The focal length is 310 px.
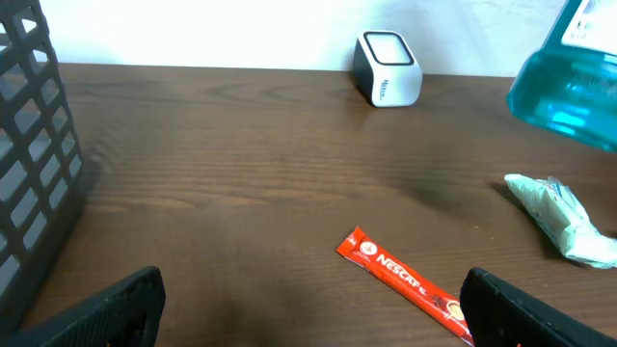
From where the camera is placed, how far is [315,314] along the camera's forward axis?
24.1cm

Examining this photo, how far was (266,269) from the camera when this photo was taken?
26.7cm

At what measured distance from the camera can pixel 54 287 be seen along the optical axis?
0.769ft

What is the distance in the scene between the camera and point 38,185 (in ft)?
0.684

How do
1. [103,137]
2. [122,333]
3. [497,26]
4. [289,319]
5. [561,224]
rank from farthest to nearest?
[497,26]
[103,137]
[561,224]
[289,319]
[122,333]

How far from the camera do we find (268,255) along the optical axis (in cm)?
27.7

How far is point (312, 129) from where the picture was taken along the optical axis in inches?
17.38

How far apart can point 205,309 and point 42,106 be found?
0.182 metres

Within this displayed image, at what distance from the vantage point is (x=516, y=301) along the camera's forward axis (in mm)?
72

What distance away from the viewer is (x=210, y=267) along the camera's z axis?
262mm

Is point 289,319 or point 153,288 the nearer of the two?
point 153,288

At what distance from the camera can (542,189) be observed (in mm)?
324

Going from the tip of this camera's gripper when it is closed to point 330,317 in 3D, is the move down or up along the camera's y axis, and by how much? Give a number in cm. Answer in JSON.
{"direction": "down", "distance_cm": 7.7}

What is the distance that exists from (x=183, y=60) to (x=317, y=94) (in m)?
0.251

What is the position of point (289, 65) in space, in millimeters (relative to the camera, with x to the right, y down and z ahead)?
(-41, -208, 596)

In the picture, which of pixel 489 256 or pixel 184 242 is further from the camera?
pixel 489 256

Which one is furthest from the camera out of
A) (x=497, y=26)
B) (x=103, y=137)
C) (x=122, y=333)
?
(x=497, y=26)

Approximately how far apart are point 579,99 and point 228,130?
1.176ft

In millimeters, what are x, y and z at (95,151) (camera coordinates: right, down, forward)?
(-248, -26, 358)

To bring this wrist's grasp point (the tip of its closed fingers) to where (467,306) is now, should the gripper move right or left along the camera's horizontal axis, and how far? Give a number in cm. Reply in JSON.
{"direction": "right", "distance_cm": 4.7}

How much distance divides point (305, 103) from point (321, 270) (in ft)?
0.986

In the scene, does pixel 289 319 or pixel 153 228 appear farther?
pixel 153 228

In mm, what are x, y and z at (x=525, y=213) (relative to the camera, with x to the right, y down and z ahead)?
(246, 45, 355)

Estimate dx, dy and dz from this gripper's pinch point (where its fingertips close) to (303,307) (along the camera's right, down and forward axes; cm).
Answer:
(-0.5, 7.1, 14.9)

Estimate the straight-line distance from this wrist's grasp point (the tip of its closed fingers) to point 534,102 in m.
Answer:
0.163

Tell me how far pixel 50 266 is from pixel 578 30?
1.265 ft

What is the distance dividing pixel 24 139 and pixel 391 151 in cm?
36.6
